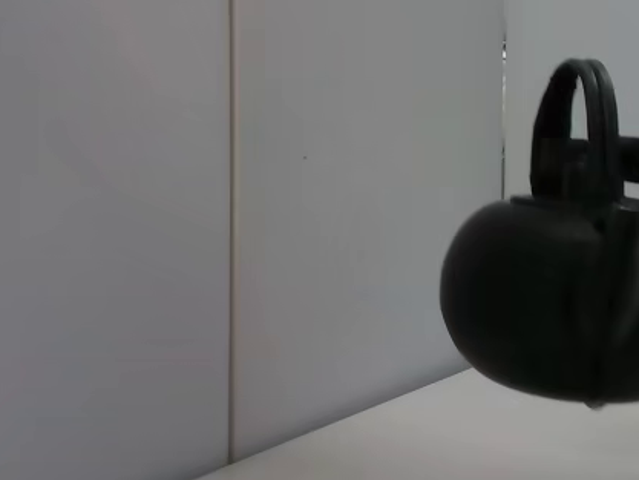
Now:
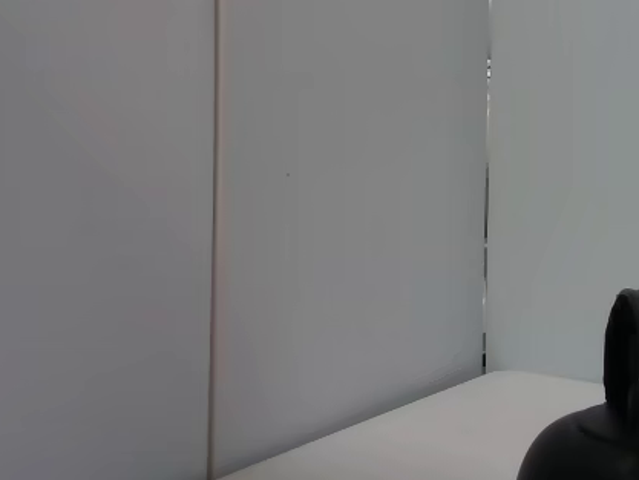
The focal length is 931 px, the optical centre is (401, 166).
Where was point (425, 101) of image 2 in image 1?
[438, 84]
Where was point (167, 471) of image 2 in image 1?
[186, 455]
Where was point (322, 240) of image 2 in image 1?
[337, 223]
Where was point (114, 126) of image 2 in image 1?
[128, 111]
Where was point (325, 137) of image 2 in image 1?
[339, 120]
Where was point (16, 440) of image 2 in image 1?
[35, 426]
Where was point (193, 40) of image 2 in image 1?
[206, 24]
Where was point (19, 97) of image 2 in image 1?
[33, 83]
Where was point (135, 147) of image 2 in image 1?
[149, 132]
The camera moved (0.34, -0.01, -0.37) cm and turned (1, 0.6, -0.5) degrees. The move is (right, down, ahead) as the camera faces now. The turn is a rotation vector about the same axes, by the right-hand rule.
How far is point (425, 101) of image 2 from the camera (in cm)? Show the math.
Same point in image 1: (438, 84)
Lens distortion: small
Corrected for the turn = (438, 84) rotated by (-1, -0.6, 0.5) degrees = (429, 101)
Disparity in x = 429 − 425 = 4 px, too small to triangulate
Depth by eye ≈ 86.1 cm
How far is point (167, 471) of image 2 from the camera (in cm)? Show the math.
Same point in image 1: (186, 455)
Lens distortion: small
Corrected for the turn = (186, 455) rotated by (-1, -0.6, 0.5) degrees = (172, 472)
Disparity in x = 172 − 167 = 5 px, too small to triangulate
Depth by eye ≈ 62.0 cm
